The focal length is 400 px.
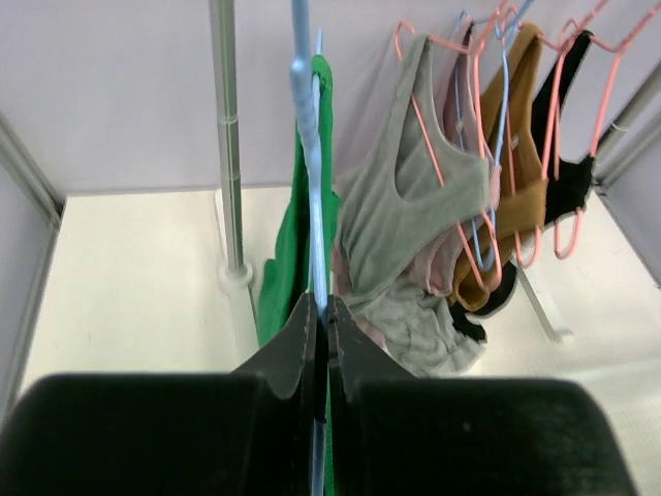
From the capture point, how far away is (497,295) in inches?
27.41

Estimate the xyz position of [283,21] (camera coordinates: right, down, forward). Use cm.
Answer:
(-6.5, -30.8, 53.4)

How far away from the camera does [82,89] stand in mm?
567

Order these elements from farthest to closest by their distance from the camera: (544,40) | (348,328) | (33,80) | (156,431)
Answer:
(33,80) > (544,40) > (348,328) > (156,431)

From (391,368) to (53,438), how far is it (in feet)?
0.204

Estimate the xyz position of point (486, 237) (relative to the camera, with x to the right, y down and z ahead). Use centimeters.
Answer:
(15.6, -1.5, 40.4)

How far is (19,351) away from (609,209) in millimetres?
1165

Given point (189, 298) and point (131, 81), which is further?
point (189, 298)

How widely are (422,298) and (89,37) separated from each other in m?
0.596

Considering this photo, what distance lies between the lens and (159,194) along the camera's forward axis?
762 mm

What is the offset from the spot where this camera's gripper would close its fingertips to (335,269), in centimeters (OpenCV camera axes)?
(0.7, 1.1, 55.5)

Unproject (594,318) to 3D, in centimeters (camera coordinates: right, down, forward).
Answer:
(47.7, 12.2, 72.4)

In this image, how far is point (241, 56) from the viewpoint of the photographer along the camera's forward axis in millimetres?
566

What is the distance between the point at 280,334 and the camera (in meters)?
0.102

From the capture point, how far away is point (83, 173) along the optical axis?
69.8 centimetres

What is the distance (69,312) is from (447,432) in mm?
724

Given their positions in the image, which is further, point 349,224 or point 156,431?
point 349,224

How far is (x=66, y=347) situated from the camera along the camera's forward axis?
0.591m

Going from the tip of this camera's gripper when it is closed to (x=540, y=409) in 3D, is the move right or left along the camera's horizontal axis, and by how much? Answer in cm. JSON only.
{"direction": "right", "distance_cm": 1.9}

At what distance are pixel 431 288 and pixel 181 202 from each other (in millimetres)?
490

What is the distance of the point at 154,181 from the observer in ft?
2.436

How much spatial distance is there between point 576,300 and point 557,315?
0.271 feet

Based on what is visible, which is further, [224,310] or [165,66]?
[224,310]

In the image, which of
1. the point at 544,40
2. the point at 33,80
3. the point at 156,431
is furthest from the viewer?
the point at 33,80

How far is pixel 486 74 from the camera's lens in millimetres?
661

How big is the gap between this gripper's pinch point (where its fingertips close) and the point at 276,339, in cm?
5.2

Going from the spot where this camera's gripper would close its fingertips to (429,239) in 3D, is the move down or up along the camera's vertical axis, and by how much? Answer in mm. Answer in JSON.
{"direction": "up", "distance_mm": 33}
